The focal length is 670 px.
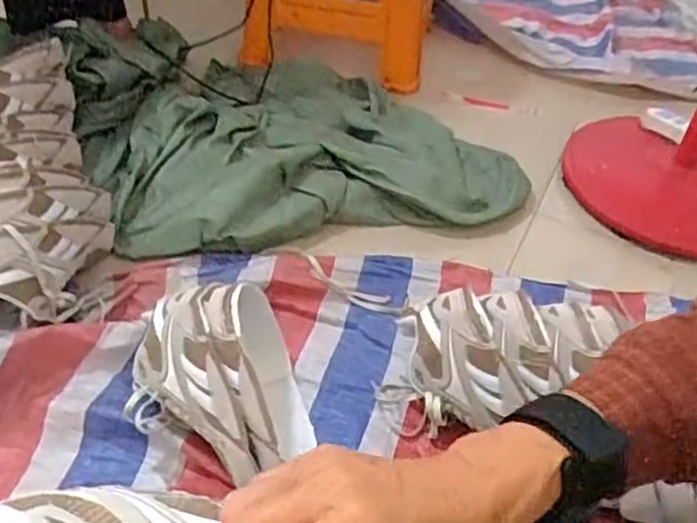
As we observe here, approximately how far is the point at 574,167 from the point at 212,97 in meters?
0.63

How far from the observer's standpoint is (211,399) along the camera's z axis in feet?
2.24

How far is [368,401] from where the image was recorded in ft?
2.63

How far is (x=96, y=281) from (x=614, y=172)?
834mm

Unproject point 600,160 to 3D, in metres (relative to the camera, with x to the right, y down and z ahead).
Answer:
(0.431, -0.171, 1.131)

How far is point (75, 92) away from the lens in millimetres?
1059

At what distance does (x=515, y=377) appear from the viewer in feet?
2.27

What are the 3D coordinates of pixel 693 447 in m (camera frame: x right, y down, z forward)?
(0.162, 0.087, 0.303)

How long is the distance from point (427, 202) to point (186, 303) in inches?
18.38

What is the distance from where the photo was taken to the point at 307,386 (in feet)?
2.70

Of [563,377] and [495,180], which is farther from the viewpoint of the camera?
[495,180]

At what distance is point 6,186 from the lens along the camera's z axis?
0.79 meters

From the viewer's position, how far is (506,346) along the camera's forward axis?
707 mm

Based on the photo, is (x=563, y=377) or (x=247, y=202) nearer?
(x=563, y=377)

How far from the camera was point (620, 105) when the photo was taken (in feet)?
4.25

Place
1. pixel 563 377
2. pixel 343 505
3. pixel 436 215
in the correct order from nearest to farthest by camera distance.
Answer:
pixel 343 505
pixel 563 377
pixel 436 215

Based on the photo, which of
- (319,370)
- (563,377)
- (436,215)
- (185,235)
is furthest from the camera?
(436,215)

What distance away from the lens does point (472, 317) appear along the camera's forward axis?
717 millimetres

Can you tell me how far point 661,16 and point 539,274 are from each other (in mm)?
854

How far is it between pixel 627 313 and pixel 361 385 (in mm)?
418

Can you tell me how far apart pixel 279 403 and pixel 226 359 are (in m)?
0.13

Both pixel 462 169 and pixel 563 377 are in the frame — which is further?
pixel 462 169

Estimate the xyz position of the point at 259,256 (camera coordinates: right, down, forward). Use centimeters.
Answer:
(-12.6, -0.6, 94.9)
